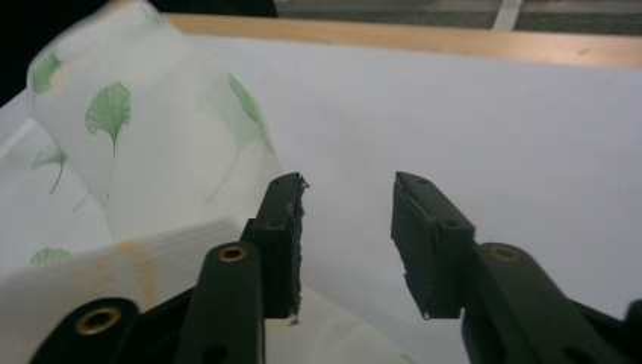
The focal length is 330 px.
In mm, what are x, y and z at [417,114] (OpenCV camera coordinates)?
(62, -43, 210)

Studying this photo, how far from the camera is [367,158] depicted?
19.8 cm

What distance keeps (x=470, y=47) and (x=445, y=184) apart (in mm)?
130

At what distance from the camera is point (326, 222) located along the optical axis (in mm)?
178

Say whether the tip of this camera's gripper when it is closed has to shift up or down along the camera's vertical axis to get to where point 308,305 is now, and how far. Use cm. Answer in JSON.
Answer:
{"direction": "down", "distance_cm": 5.2}

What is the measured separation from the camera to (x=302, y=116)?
0.756 ft

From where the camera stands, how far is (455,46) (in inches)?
9.86

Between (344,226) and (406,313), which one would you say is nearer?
(406,313)

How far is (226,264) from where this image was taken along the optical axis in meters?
0.07

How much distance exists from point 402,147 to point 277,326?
0.394 ft

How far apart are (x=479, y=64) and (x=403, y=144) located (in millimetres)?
88

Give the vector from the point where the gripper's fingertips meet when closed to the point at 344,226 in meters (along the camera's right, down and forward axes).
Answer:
(0.004, 0.017, 0.062)

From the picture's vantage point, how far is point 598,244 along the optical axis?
150 millimetres

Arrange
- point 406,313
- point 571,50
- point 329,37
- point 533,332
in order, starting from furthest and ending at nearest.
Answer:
point 329,37
point 571,50
point 406,313
point 533,332

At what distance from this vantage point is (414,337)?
13.7cm

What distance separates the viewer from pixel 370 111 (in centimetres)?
21.9

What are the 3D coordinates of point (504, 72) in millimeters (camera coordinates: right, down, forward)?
(123, -73, 218)

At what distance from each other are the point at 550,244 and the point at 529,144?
0.06 meters

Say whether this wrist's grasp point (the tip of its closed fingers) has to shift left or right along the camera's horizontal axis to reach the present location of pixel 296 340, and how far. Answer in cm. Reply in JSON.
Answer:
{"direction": "left", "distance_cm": 2.0}

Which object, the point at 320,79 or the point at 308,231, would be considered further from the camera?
the point at 320,79

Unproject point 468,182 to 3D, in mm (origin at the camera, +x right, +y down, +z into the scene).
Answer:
(80, 1, 177)

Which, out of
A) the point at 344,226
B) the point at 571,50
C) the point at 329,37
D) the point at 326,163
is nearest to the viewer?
the point at 344,226

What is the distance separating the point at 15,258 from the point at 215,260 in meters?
0.23

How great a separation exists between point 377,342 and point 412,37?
229mm

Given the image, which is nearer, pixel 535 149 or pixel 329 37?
pixel 535 149

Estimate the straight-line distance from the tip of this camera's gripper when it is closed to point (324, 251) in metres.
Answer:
0.06

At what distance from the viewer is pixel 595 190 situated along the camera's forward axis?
16.4 centimetres
